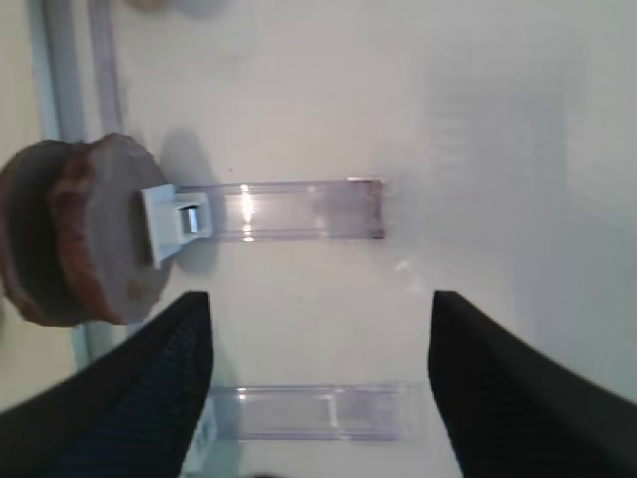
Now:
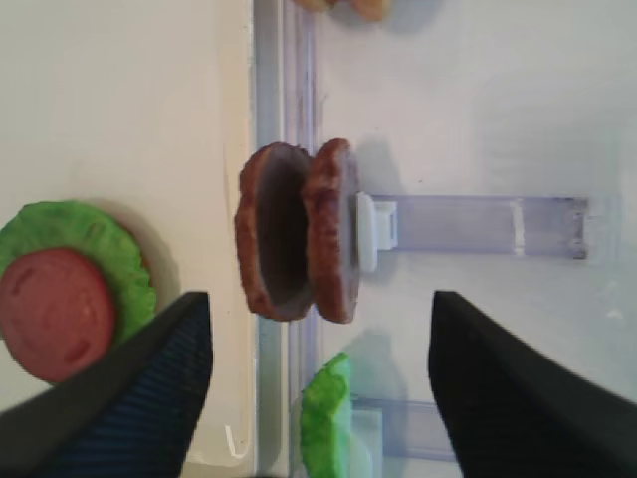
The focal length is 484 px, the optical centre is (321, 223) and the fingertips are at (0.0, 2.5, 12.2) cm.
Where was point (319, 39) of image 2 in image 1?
[116, 23]
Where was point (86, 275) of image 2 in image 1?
out of view
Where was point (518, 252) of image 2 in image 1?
[323, 236]
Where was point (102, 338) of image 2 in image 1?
out of view
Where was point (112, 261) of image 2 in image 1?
out of view
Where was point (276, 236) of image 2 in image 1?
[43, 241]
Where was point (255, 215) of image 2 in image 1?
[6, 224]
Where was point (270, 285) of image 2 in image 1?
[37, 293]
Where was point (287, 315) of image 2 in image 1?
[69, 320]
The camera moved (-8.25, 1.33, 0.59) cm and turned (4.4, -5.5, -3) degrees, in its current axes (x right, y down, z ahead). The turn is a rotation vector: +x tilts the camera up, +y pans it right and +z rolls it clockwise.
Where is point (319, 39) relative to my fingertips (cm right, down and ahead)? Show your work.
In image 1: (116, 23)
Lens distortion: small
Without the rotation = (116, 23) rotated by (-4.4, 5.5, 3) degrees = (183, 63)
Disparity in x = 183 - 319 = -136 px
Pixels from centre = 183 - 321 = -138 px
Depth = (focal length * move right - pixels from centre * move ahead) / disparity = (484 * (-8.25) - (-138) * 0.59) / (-136) = (-3993 - (-81.42)) / (-136) = -3911.58 / (-136) = 28.8 cm
Right of the camera = (x - centre x) * depth / focal length = (319 - 321) * 28.8 / 484 = -0.1 cm
Down from the camera = (y - centre y) * depth / focal length = (39 - 223) * 28.8 / 484 = -10.9 cm
Offset = (right, down, depth) - fingertips = (-0.1, -10.9, 28.8) - (0.0, 2.5, 12.2) = (-0.1, -13.4, 16.6) cm
Would closing now pinch that exact spot? no
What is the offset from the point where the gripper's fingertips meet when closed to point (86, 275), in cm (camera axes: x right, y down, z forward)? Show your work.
In image 1: out of view, so can't triangulate
Depth: about 29.1 cm
Right of the camera = (x - centre x) * depth / focal length = (86 - 321) * 29.1 / 484 = -14.1 cm
Down from the camera = (y - centre y) * depth / focal length = (275 - 223) * 29.1 / 484 = 3.1 cm
Offset = (right, down, depth) - fingertips = (-14.1, 3.1, 29.1) - (0.0, 2.5, 12.2) = (-14.1, 0.6, 16.9) cm
Would closing now pinch that exact spot? no
